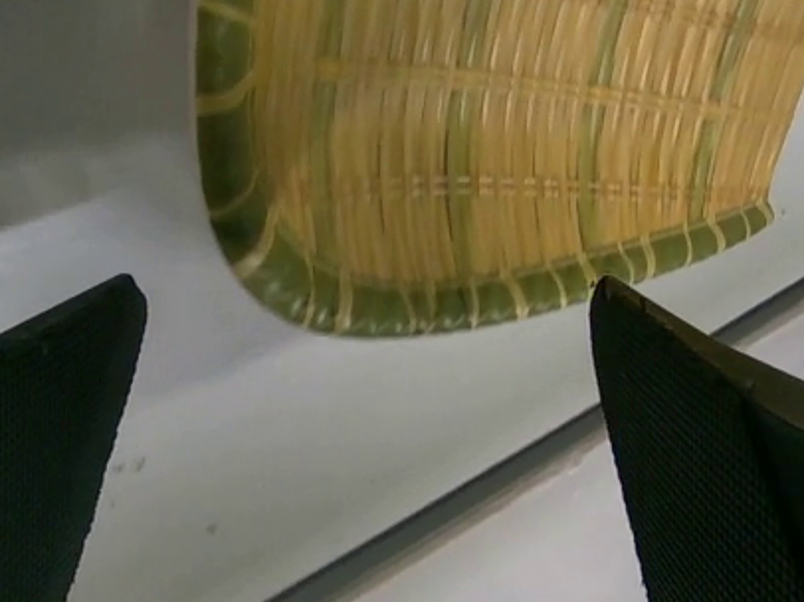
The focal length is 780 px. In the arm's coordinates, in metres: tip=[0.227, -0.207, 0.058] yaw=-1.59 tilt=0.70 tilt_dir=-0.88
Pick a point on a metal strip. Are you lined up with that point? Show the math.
Metal strip: pixel (305, 601)
Going straight down, the gripper lands at: (310, 243)
Gap right in the image ≈ 0.007 m
Gap up in the image ≈ -0.153 m
Image right, in the arm's axes = (cos(yaw), sin(yaw)) = (cos(-1.59), sin(-1.59)) = (-0.019, -1.000)
Image up, in the arm's axes = (-sin(yaw), cos(yaw)) = (1.000, -0.019)
Move = gap right * image right + gap up * image up = 0.007 * (-0.019, -1.000) + (-0.153) * (1.000, -0.019) = (-0.153, -0.004) m
Goal = tip + move = (0.227, -0.207) + (-0.153, -0.004) = (0.074, -0.211) m
Length of the move = sqrt((-0.153)^2 + (-0.004)^2) = 0.153 m
Lined up (within 0.02 m)? 0.153 >= 0.02, so no
